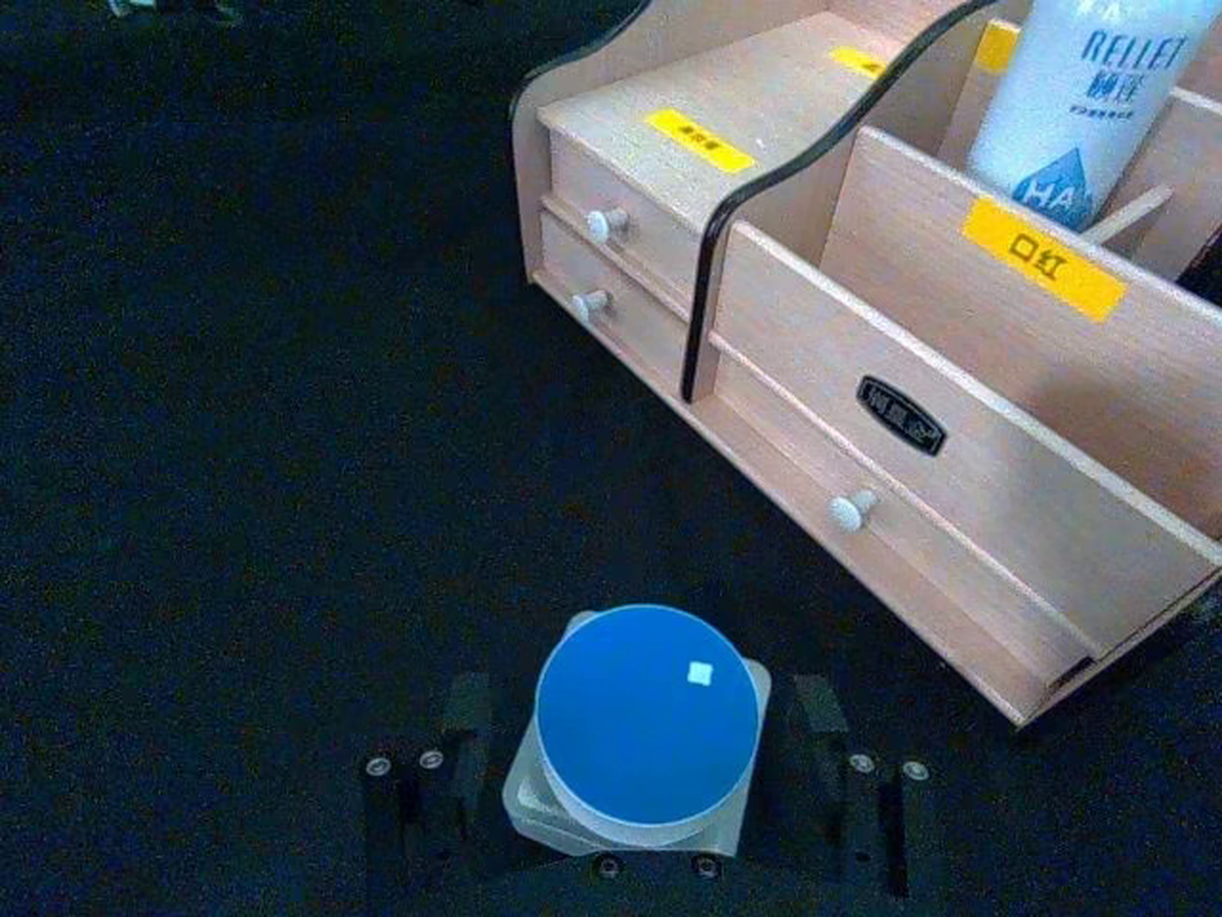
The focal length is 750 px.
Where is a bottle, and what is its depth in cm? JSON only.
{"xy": [1096, 67], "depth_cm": 20.0}
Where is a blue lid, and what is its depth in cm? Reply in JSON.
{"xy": [646, 711], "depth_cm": 17.8}
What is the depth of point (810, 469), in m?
0.276
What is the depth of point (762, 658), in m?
0.244
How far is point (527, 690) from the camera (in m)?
0.237
